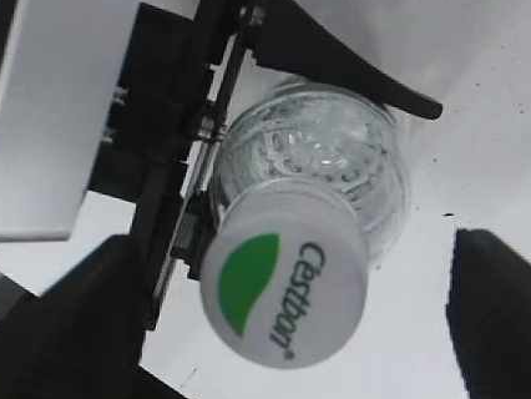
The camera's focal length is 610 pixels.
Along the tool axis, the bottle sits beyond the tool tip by 0.3 in.
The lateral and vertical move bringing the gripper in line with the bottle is 0.1 in right and 0.6 in up.
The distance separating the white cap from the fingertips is 0.6 in.
